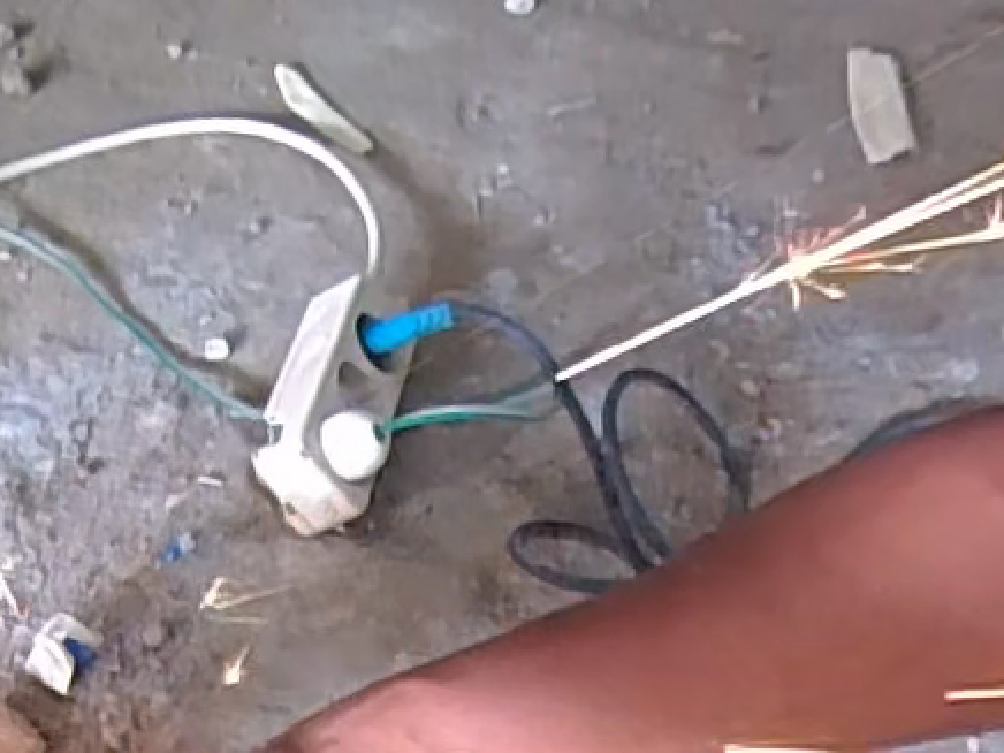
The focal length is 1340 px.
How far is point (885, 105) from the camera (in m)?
0.96
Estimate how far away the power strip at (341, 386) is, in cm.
73.6
